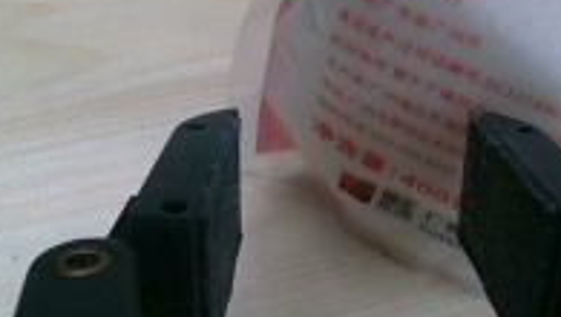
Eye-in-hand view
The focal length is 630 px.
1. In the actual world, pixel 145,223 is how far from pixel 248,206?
It's about 8.2 centimeters.
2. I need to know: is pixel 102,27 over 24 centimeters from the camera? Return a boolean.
false
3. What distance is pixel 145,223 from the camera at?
Estimated at 7.9 centimeters.
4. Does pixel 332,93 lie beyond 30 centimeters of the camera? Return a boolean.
false
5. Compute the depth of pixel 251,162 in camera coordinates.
About 16.4 centimeters.
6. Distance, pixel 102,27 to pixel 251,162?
Roughly 6.4 centimeters in a straight line.
